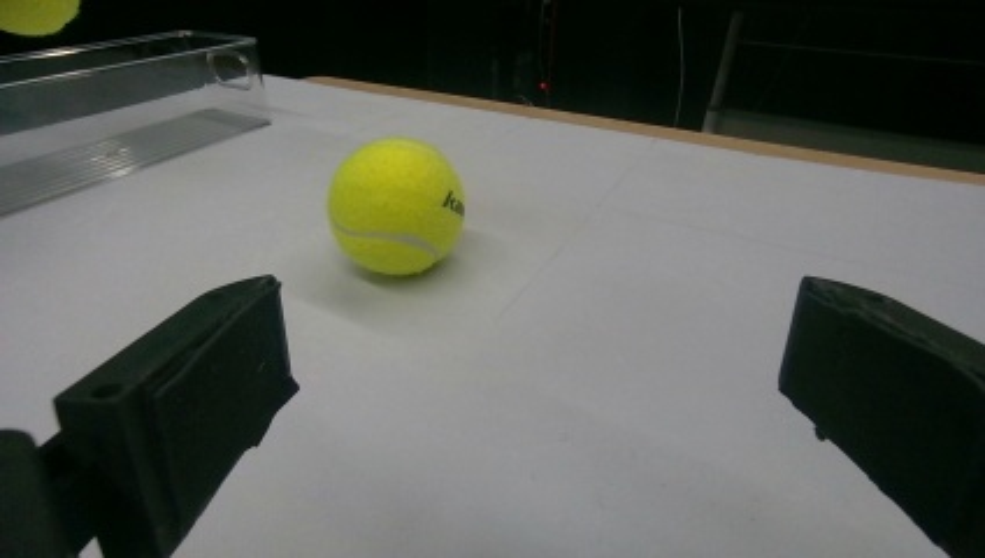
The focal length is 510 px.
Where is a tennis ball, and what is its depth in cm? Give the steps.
Position in the image: (396, 191)
Opposite edges: (328, 205), (463, 205)
Apparent size = 463 - 328 = 135 px
True size ≈ 6.1 cm
Distance from the camera = focal length · true size / apparent size = 510 · 6.1 / 135 = 23.0 cm
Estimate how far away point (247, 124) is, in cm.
44.4
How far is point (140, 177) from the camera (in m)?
0.362
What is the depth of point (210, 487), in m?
0.067
